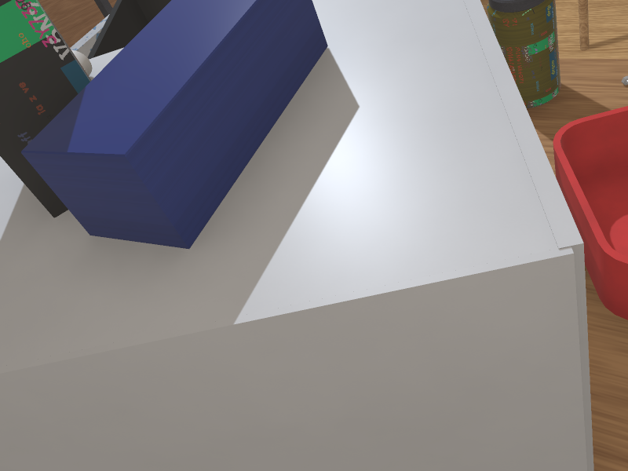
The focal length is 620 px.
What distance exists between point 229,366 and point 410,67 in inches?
7.83

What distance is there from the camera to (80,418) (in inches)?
12.86

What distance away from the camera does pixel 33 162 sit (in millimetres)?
311

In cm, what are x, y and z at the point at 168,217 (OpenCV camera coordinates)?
(-7.0, -0.9, 29.8)

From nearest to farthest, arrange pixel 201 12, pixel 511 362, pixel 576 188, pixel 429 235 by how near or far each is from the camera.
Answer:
1. pixel 429 235
2. pixel 511 362
3. pixel 201 12
4. pixel 576 188

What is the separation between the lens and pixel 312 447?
34.8 cm

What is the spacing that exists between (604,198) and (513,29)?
8.84 inches

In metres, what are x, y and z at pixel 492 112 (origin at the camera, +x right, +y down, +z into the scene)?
(0.089, -0.061, 0.309)

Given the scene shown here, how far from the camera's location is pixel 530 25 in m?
0.719

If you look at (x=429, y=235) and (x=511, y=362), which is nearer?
(x=429, y=235)

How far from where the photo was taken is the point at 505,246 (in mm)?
250

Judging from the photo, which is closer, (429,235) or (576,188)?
(429,235)

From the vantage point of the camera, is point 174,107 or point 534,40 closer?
point 174,107

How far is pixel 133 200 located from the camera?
0.979 feet

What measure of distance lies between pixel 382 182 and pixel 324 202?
0.030m

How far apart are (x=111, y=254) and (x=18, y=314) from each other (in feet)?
0.181

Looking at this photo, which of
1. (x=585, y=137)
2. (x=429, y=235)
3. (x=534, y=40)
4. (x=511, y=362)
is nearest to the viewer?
(x=429, y=235)

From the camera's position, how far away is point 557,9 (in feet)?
7.568

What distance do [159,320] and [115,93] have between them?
0.121 m

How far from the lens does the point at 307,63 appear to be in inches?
15.38

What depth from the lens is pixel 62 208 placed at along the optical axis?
14.74 inches

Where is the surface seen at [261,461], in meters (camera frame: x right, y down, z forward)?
(-0.030, 0.131, 0.361)

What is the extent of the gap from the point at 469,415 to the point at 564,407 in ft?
0.158
